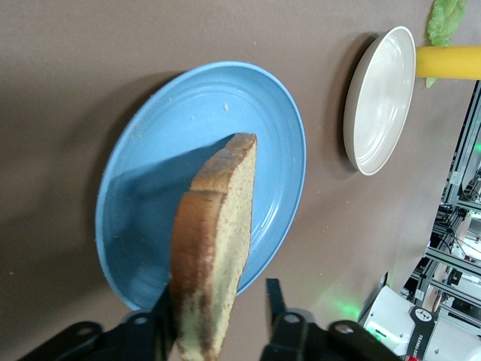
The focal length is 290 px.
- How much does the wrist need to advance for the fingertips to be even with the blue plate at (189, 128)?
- 1.8 inches
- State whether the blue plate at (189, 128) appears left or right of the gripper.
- left
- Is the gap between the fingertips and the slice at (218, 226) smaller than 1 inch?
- no
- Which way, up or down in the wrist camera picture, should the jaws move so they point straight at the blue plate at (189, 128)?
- up
